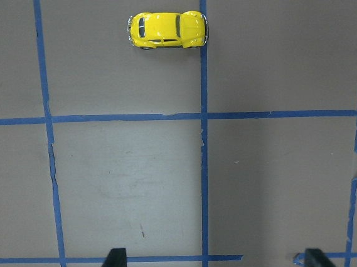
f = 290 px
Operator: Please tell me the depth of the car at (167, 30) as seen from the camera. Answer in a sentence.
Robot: The camera is separated from the car at (167, 30) by 39.9 cm.
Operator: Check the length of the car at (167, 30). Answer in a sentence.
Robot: Physically, the car at (167, 30) is about 11.3 cm in length.
